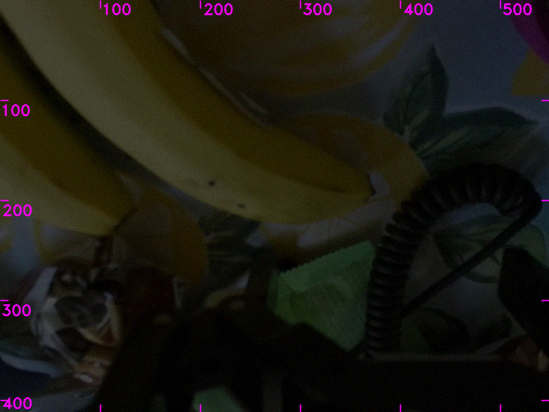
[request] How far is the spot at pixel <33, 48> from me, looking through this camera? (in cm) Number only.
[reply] 11.9
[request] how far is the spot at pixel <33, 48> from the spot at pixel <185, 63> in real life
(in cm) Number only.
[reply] 3.9
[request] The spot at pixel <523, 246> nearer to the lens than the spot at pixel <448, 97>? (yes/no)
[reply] No.
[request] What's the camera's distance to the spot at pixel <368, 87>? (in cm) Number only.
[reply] 14.8
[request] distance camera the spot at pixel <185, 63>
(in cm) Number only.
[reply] 12.5
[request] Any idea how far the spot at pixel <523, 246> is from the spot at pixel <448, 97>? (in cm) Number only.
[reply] 7.8
